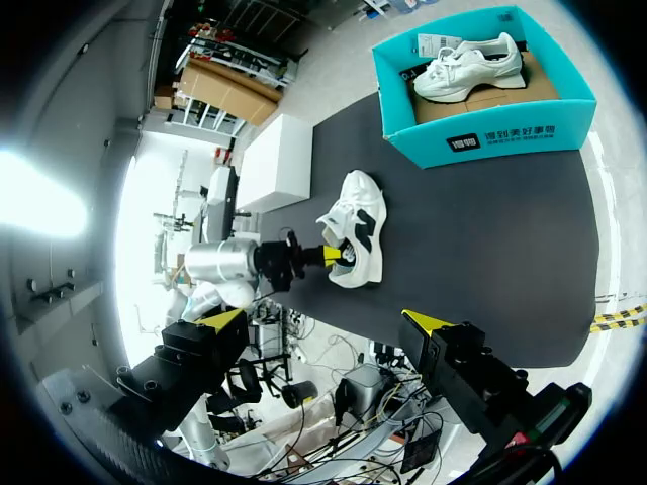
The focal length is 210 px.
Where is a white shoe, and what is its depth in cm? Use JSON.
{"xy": [354, 221], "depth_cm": 46.0}
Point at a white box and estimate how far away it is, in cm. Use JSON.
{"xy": [277, 161], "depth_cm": 64.5}
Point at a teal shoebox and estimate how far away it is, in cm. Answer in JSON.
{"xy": [486, 136], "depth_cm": 24.6}
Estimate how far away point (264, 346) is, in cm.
191.6
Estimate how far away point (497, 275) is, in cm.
29.3
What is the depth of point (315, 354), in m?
1.77
